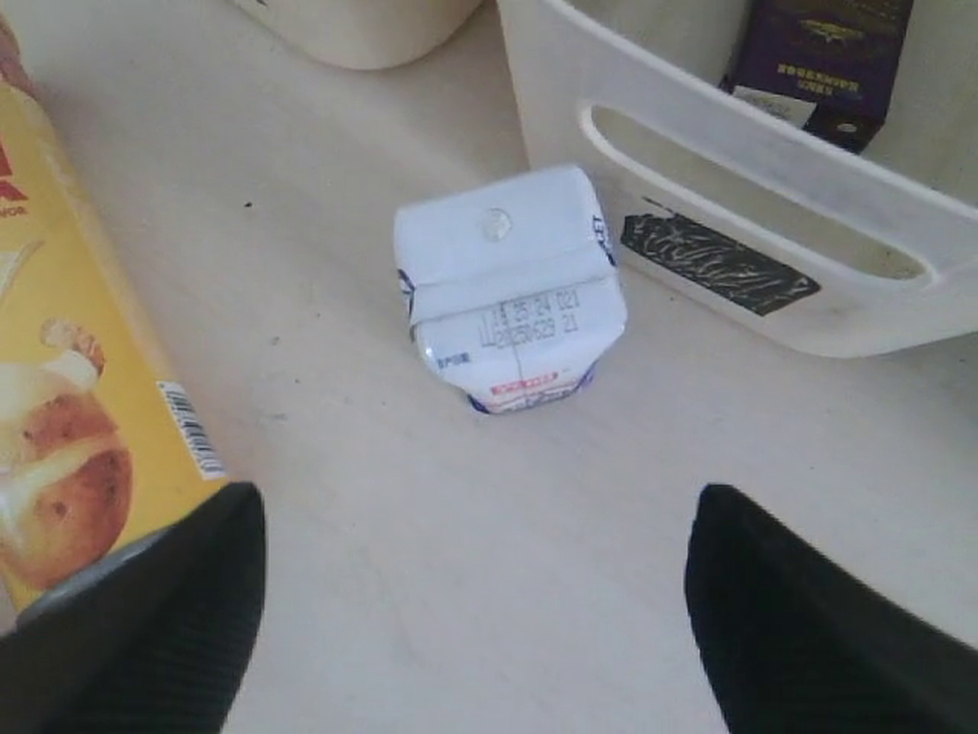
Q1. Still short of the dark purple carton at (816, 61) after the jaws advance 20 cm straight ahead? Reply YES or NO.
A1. NO

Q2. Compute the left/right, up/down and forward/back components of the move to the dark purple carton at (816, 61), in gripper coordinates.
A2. 109 mm to the right, 69 mm up, 158 mm forward

